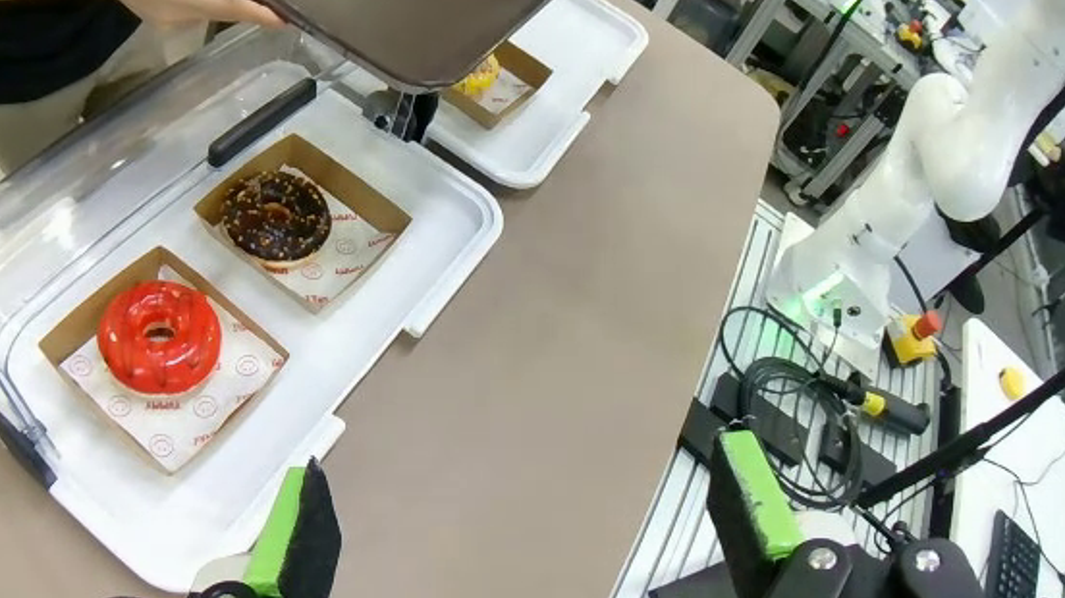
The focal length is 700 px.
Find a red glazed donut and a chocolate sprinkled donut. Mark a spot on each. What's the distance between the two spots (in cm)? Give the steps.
Red glazed donut: at (161, 326), depth ≈ 47.9 cm
Chocolate sprinkled donut: at (276, 215), depth ≈ 57.4 cm
Difference in the image plane ≈ 10.8 cm
Depth difference = 57.4 − 47.9 = 9.5 cm
Total distance = √(difference in the image plane² + depth difference²) = √(10.8² + 9.5²) = 14.4 cm
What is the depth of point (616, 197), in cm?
76.8
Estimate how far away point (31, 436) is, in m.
0.365
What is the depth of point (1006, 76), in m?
0.611
